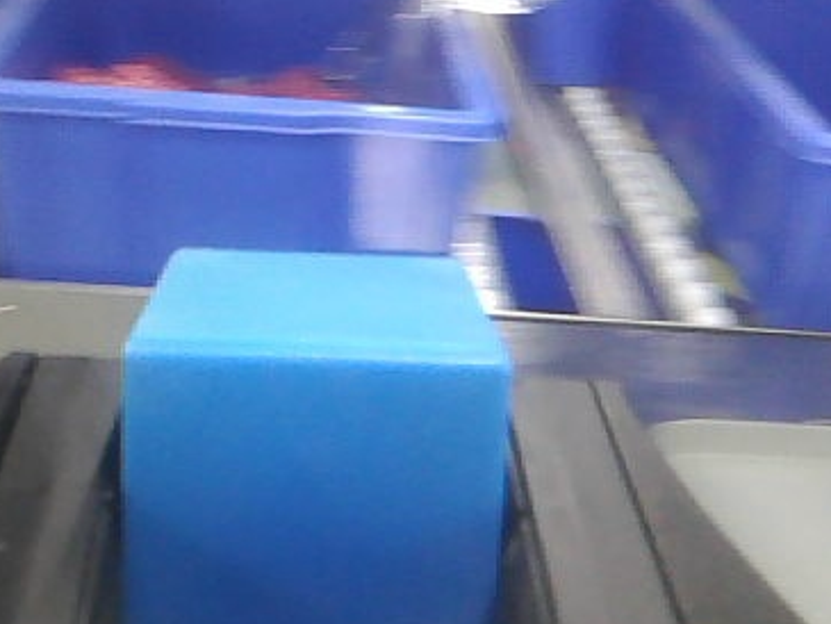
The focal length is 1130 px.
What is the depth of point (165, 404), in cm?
9.8
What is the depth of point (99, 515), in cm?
9.5
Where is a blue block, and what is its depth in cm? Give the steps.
Pixel: (319, 397)
Edge pixels: (124, 474), (504, 485)
Apparent size = sqrt((504 - 124)^2 + (485 - 474)^2) = 380 px
Real size ≈ 3.4 cm
Distance = focal length * real size / apparent size = 1130 * 3.4 / 380 = 10.1 cm
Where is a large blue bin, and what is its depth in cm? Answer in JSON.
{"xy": [112, 176], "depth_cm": 75.6}
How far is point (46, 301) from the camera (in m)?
0.767
